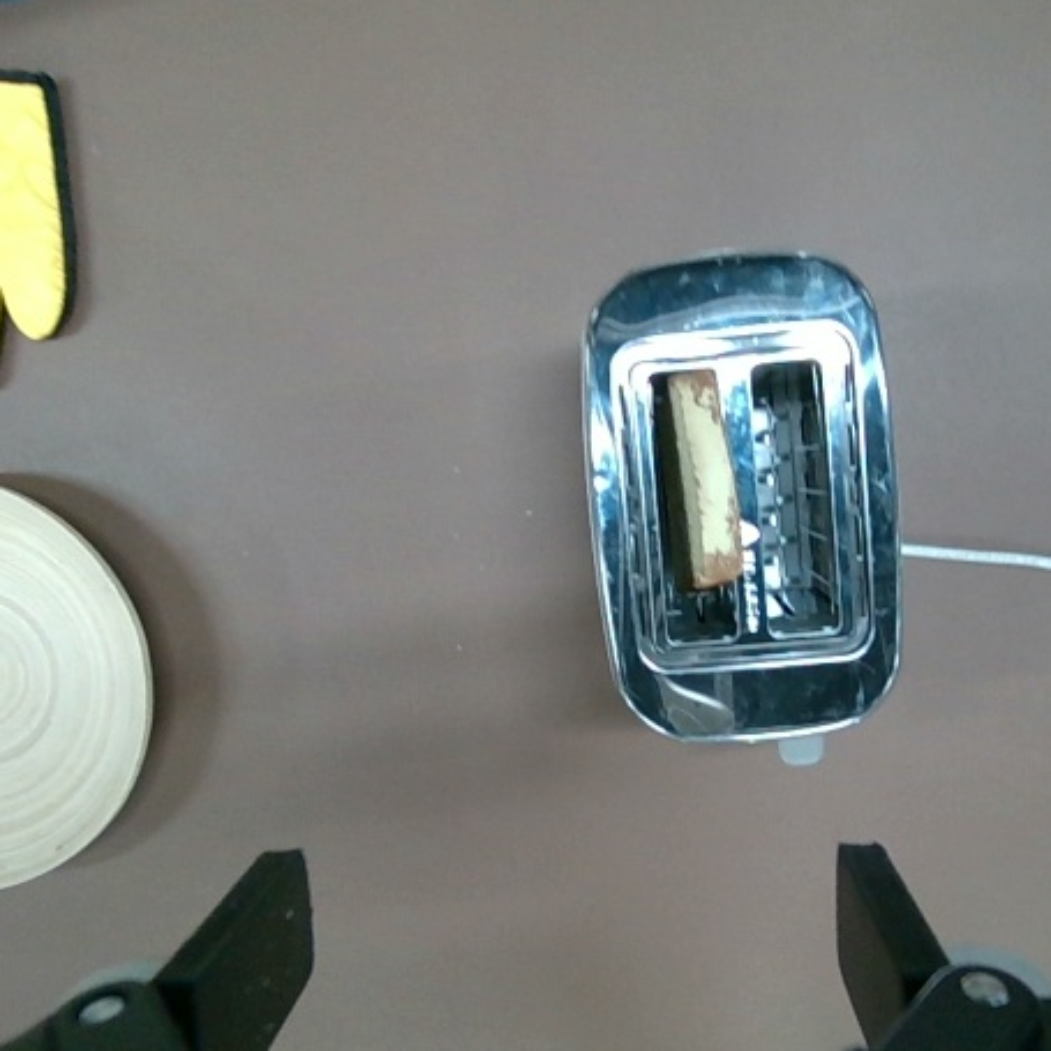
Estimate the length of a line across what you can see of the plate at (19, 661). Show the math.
True size ≈ 28.5 cm
Edge pixels: (20, 497), (20, 881)
Size in the image = 881 - 497 = 384 px
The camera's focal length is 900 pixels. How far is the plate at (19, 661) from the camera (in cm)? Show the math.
Distance from the camera = focal length × true size / size in the image = 900 × 28.5 / 384 = 66.8 cm
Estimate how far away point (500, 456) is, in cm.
63.8
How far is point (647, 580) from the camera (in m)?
0.460
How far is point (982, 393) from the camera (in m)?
0.620
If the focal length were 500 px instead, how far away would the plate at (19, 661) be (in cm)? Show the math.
Distance from the camera = focal length × true size / size in the image = 500 × 28.5 / 384 = 37.1 cm
